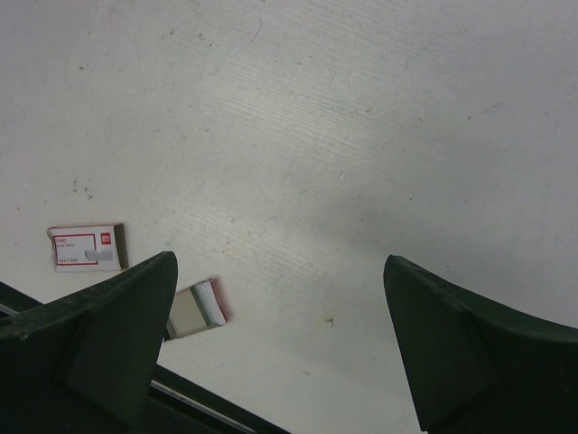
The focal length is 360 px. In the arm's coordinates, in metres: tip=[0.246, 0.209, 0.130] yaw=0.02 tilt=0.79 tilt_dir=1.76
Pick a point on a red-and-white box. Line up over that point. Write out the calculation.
Red-and-white box: at (85, 248)
Going straight down, the gripper lands at: (311, 224)
Error right in the picture: about -0.192 m
Error up in the picture: about -0.023 m
Picture right, in the arm's axes = (cos(yaw), sin(yaw)) = (cos(0.02), sin(0.02)) = (1.000, 0.020)
Picture up, in the arm's axes = (-sin(yaw), cos(yaw)) = (-0.020, 1.000)
Move = error right * picture right + error up * picture up = -0.192 * (1.000, 0.020) + (-0.023) * (-0.020, 1.000) = (-0.192, -0.027) m
New position = tip + move = (0.246, 0.209) + (-0.192, -0.027) = (0.054, 0.182) m
Length of the move = sqrt((-0.192)^2 + (-0.027)^2) = 0.194 m
Lined up to begin with (within 0.02 m)? 0.194 >= 0.02, so no
